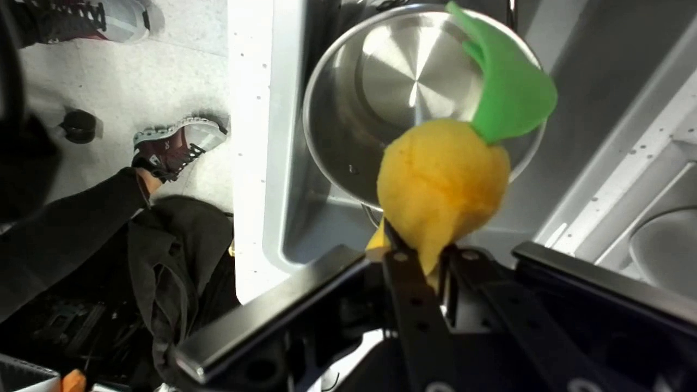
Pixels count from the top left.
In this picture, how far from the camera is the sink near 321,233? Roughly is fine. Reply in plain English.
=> Measured from the camera, the sink near 321,233 is 0.31m away.
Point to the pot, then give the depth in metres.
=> 348,130, 0.24m
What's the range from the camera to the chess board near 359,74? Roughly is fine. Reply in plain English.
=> I can't see the chess board here.
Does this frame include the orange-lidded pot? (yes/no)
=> No
